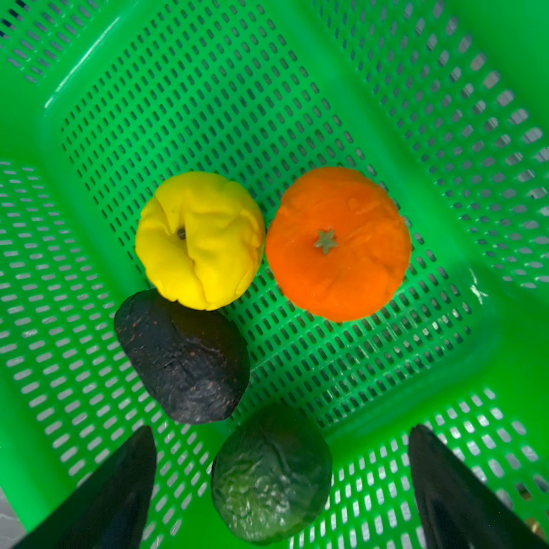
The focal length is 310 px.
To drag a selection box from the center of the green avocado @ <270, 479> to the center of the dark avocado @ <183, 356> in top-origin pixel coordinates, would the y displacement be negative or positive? negative
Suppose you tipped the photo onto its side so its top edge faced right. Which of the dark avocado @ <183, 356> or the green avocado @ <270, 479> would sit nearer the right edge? the dark avocado
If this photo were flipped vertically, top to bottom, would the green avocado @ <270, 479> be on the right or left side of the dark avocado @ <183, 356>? right
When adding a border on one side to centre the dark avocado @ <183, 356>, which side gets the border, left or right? left
